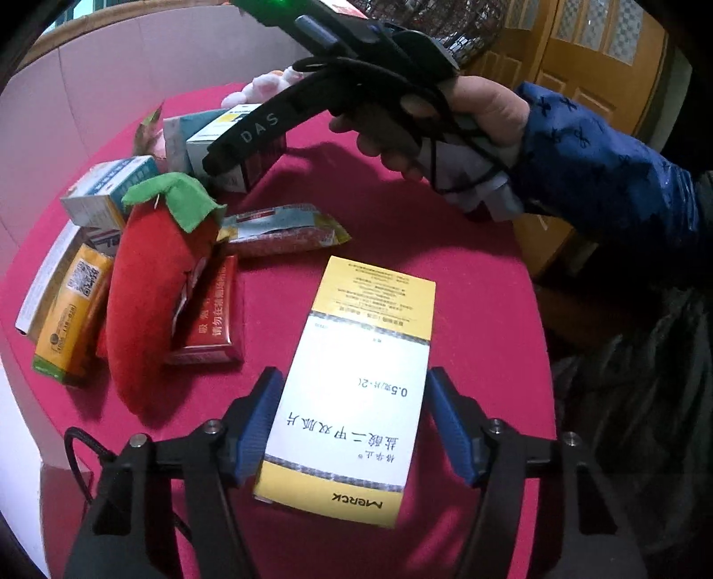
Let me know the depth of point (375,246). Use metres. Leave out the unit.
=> 0.172
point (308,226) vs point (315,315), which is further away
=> point (308,226)
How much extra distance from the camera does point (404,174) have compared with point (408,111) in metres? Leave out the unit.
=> 0.058
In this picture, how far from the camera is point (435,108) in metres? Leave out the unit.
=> 0.103
